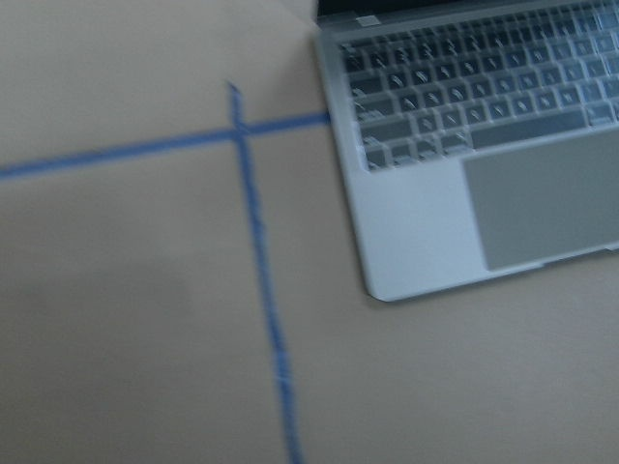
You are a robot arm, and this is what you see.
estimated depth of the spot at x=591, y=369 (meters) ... 0.327
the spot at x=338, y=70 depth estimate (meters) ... 0.334
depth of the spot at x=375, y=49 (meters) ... 0.338
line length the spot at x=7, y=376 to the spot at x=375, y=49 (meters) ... 0.345
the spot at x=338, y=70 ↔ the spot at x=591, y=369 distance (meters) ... 0.287
